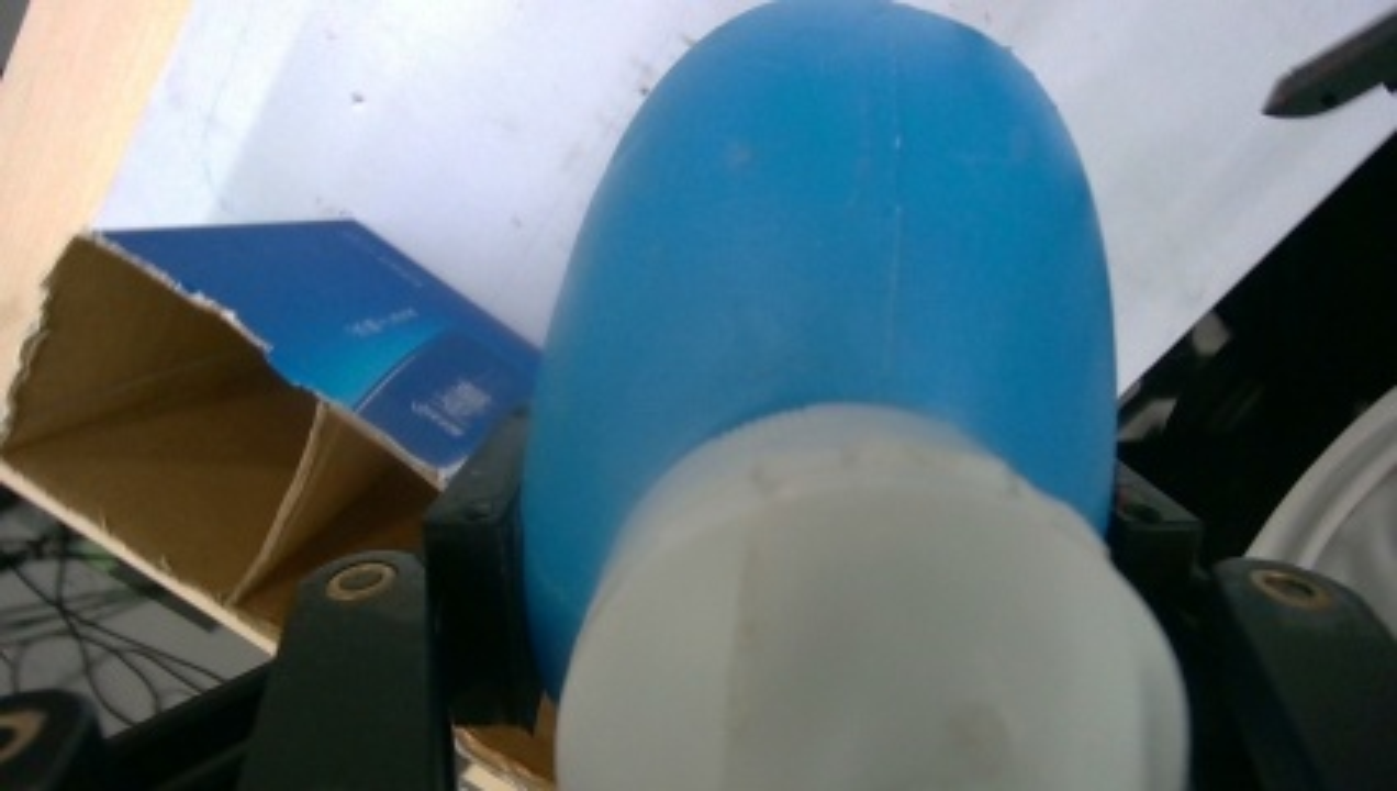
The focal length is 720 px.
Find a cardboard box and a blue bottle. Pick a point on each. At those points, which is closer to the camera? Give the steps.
Cardboard box: pixel (278, 453), depth ≈ 34.8 cm
Blue bottle: pixel (835, 285), depth ≈ 7.7 cm
Depths: 7.7 < 34.8
Closer: blue bottle
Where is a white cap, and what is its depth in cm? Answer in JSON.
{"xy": [871, 627], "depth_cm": 5.6}
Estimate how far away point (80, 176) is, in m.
0.40
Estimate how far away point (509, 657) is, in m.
0.09
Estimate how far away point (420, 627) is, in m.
0.07
